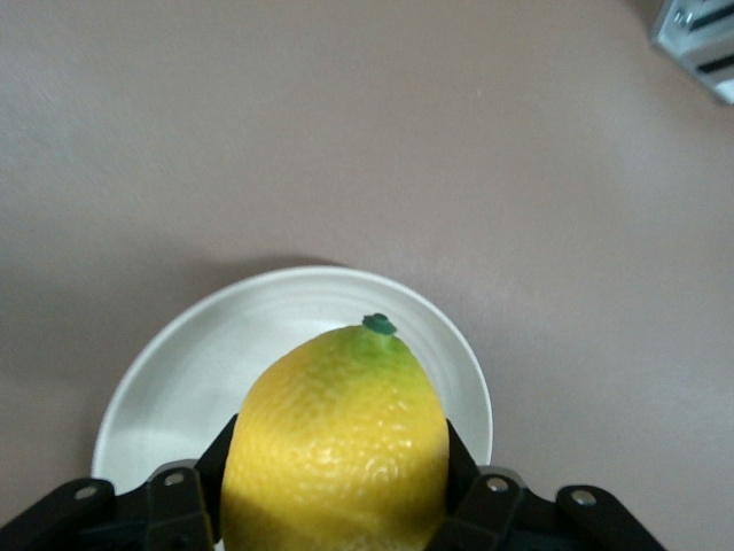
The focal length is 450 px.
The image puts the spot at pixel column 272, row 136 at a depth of twenty-two centimetres.
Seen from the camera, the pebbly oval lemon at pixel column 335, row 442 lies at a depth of eleven centimetres.
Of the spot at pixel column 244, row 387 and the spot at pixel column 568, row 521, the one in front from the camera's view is the spot at pixel column 568, row 521.
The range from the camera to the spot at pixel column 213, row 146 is twenty-one centimetres.
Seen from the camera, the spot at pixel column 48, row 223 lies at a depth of twenty centimetres.
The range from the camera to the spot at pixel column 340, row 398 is eleven centimetres.
